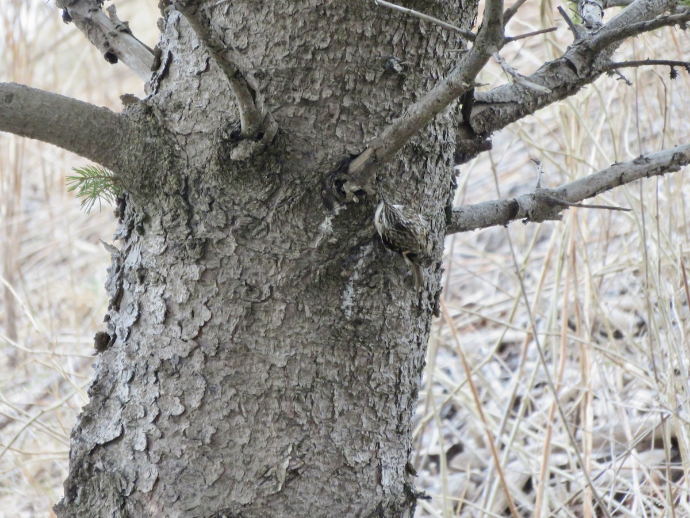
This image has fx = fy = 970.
Q1. Give an estimate of the overall length of the thin twig at column 584, row 204. Answer in inches. No need to be exact.
A1. 5

